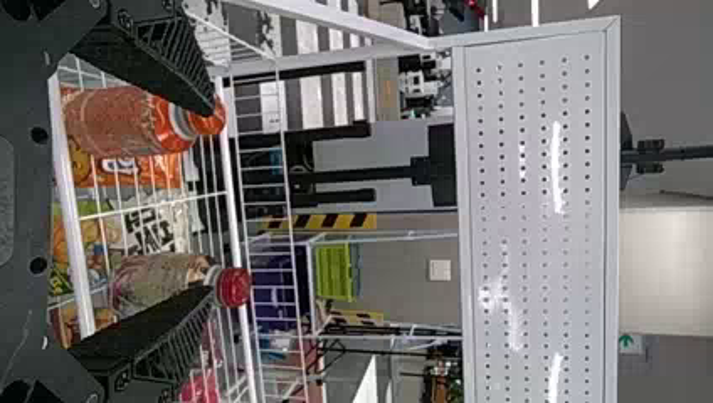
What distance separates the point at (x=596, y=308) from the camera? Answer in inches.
Approximately 18.2 inches.

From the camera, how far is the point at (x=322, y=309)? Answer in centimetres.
It's about 203.2 centimetres away.

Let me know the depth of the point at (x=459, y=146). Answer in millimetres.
Close to 468 millimetres.

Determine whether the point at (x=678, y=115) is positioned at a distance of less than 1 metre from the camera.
no

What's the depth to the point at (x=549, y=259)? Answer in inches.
Maybe 18.4 inches.

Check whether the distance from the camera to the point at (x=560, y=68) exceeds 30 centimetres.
yes

